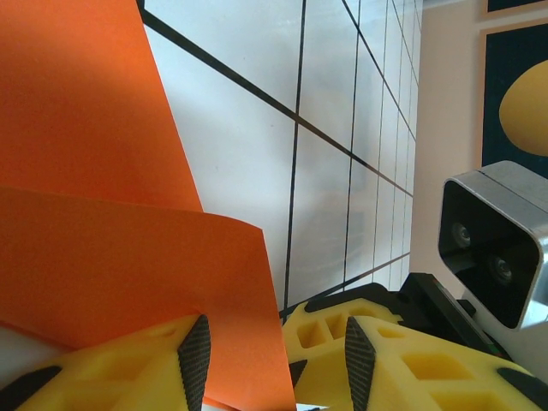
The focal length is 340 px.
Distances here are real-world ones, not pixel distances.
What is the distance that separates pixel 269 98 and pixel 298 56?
0.041 meters

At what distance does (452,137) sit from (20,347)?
72.5 cm

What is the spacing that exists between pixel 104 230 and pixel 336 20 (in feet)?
0.689

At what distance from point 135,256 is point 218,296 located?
0.077 ft

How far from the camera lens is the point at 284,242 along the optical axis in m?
0.170

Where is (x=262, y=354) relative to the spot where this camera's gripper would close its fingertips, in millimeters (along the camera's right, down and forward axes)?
(-4, 11, 10)

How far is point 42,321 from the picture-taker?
0.229 ft

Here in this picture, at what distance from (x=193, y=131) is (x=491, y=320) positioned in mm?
141

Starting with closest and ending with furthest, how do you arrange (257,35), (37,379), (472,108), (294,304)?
(37,379), (257,35), (294,304), (472,108)

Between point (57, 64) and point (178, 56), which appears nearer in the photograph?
point (57, 64)

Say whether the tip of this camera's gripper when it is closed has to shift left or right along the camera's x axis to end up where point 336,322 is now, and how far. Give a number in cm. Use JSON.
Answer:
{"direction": "right", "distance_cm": 2.6}

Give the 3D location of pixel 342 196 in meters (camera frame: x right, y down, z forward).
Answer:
(0.052, -0.008, 0.248)

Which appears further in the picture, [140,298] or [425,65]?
[425,65]

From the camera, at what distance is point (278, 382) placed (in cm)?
11.1

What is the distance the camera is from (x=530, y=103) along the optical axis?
1.980 feet

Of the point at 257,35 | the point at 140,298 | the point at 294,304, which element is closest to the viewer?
the point at 140,298

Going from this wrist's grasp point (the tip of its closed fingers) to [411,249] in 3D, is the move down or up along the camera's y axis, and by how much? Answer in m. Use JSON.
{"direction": "down", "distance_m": 0.048}

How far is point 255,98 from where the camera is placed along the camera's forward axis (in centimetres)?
14.1

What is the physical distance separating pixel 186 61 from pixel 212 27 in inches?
0.78

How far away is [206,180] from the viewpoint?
11.6cm

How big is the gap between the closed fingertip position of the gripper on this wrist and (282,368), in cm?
2.3

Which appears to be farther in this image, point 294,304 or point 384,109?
point 384,109

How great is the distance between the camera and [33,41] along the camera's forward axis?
0.222ft

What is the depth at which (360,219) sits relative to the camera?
29.5cm

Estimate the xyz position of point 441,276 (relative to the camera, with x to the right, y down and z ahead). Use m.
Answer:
(0.322, 0.131, 0.642)

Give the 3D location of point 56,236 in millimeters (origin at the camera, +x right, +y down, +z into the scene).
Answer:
(-45, 6, 69)

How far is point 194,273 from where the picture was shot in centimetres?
8.3
